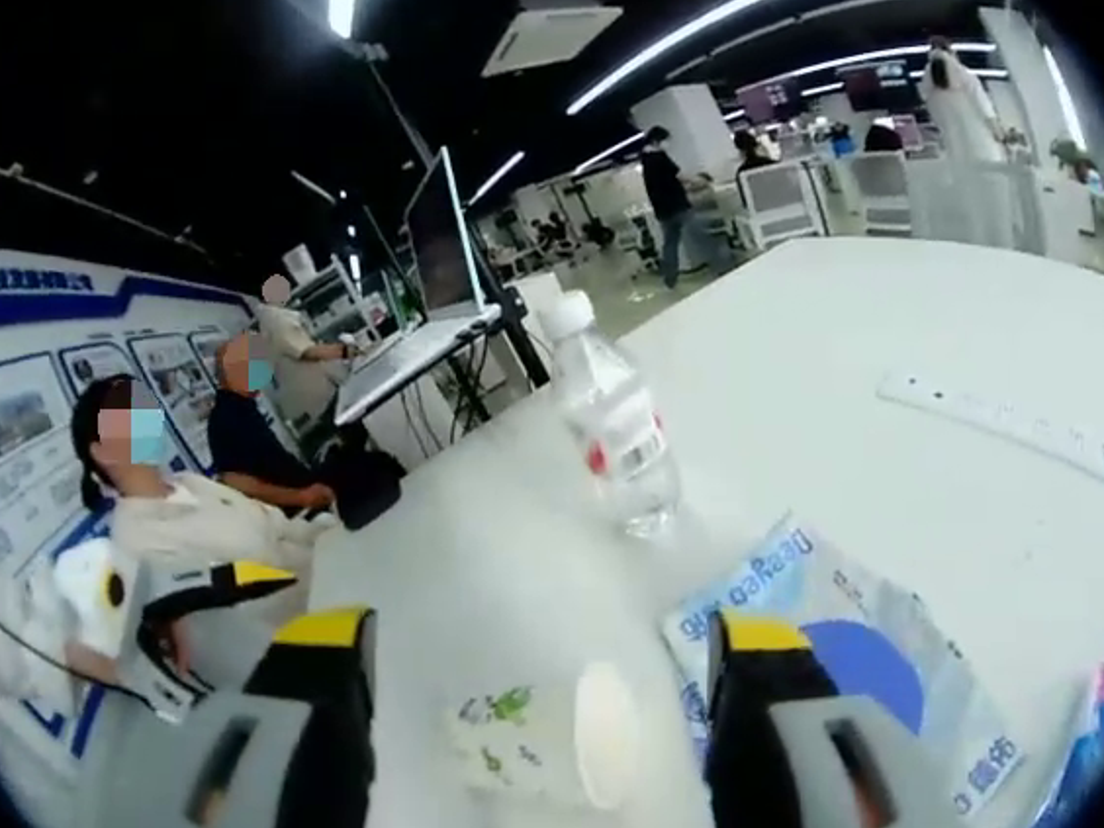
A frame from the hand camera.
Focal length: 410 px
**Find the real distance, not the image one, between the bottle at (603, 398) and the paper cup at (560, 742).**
18.1cm

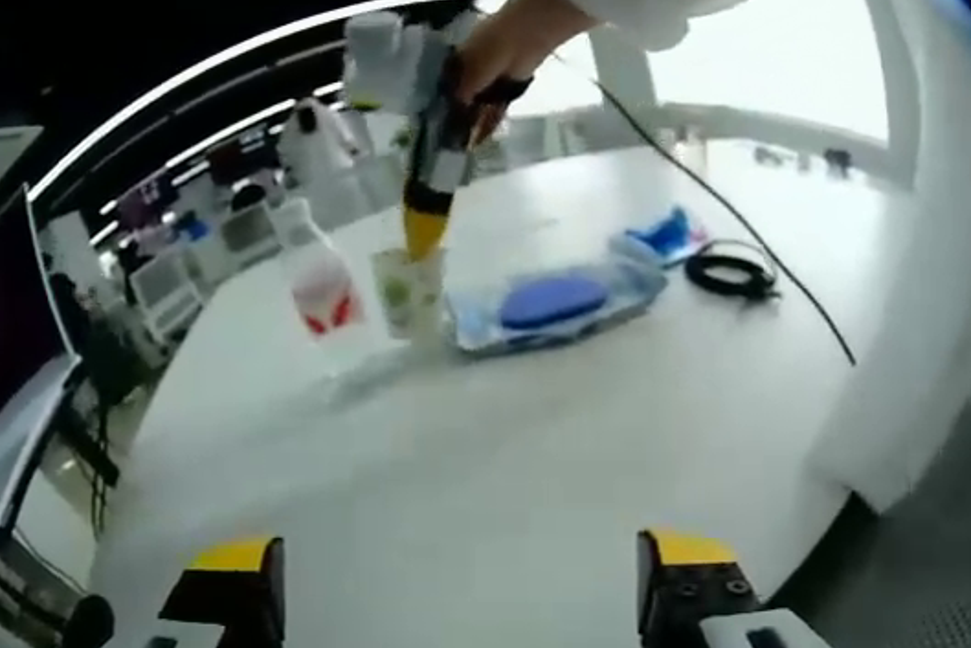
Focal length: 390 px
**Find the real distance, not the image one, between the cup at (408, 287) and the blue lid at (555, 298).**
14.9cm

